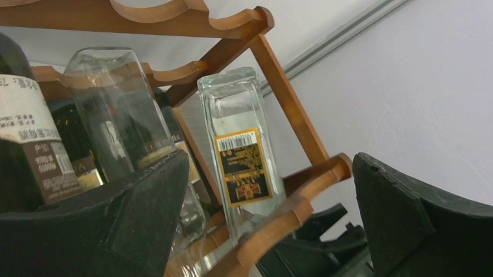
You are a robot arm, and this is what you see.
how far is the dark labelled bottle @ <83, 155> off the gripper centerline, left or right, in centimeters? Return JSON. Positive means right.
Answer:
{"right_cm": -19.7}
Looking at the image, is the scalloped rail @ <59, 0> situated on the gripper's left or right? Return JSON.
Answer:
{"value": "left"}
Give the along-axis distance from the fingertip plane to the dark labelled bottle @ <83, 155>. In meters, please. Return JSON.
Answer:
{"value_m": 0.078}
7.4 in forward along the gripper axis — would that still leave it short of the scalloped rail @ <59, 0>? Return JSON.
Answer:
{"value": false}
